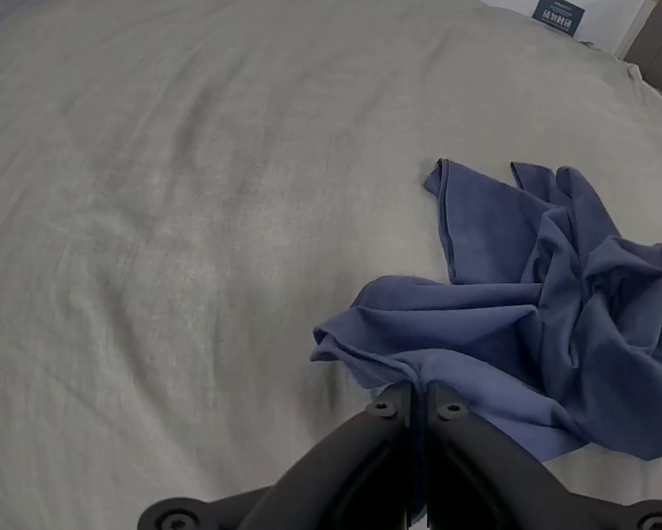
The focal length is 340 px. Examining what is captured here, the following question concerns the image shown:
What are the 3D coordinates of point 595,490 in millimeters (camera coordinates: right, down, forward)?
(162, 160, 147)

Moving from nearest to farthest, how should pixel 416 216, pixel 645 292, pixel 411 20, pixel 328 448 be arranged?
1. pixel 328 448
2. pixel 645 292
3. pixel 416 216
4. pixel 411 20

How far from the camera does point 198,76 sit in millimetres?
333

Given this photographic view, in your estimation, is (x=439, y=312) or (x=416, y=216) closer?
(x=439, y=312)

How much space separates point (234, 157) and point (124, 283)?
133 millimetres

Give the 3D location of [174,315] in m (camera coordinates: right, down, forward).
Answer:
(-0.099, 0.032, 0.202)

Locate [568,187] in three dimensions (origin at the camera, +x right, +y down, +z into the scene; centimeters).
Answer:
(21.5, -7.1, 25.3)

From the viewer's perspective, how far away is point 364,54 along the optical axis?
0.389 m

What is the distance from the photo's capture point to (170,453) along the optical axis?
0.527ft

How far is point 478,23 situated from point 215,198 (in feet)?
2.239

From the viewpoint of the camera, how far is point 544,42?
57.6 cm

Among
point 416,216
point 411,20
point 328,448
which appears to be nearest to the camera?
point 328,448

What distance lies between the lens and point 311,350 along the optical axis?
7.88 inches

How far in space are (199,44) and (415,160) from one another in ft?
1.102

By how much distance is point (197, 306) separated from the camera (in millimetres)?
207

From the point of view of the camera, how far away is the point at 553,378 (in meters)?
0.167

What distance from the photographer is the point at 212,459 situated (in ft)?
0.533

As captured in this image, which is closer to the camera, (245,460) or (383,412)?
(383,412)

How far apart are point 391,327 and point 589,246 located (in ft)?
0.524

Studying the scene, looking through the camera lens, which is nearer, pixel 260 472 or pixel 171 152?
pixel 260 472

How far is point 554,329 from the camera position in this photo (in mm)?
173

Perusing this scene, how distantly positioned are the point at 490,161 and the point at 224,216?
252mm

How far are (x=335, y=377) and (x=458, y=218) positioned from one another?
6.09 inches
